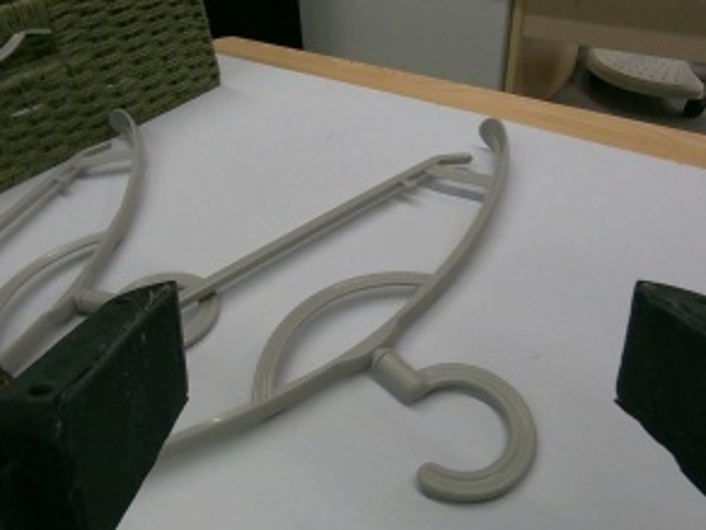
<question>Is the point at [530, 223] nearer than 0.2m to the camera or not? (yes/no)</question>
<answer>No.</answer>
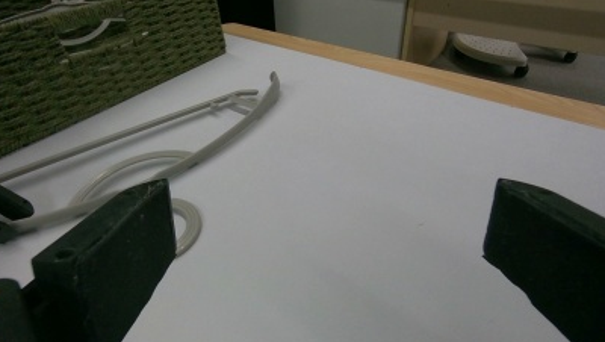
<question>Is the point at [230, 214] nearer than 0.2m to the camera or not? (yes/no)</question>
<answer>No.</answer>
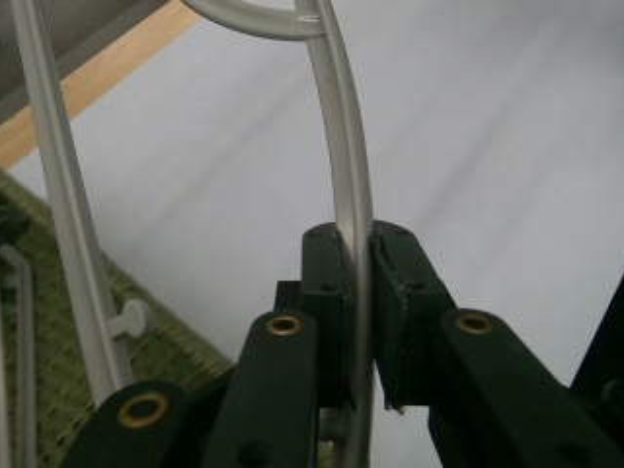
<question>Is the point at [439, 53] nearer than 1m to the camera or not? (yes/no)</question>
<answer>Yes.</answer>
